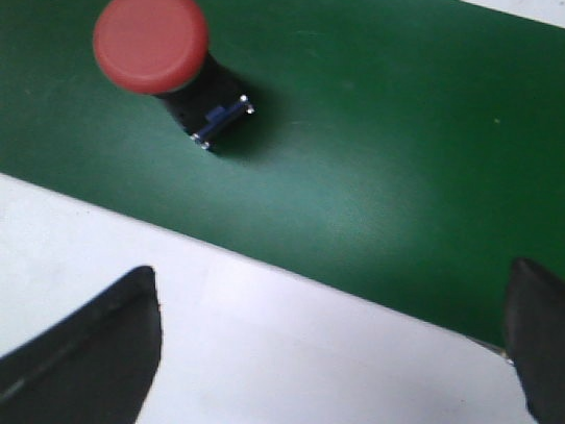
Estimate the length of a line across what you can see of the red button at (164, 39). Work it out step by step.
Physical span ≈ 3.6 cm
Edge pixels: (94, 39), (207, 39)
Span in pixels = 207 - 94 = 113 px
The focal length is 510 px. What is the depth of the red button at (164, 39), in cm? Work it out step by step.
Distance = focal length × physical span / span in pixels = 510 × 3.6 / 113 = 16.2 cm
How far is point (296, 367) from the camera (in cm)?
28.3
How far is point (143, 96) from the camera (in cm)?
24.4
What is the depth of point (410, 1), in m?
0.25
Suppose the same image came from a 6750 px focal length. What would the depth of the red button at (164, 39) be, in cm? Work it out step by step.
Distance = focal length × physical span / span in pixels = 6750 × 3.6 / 113 = 215.0 cm
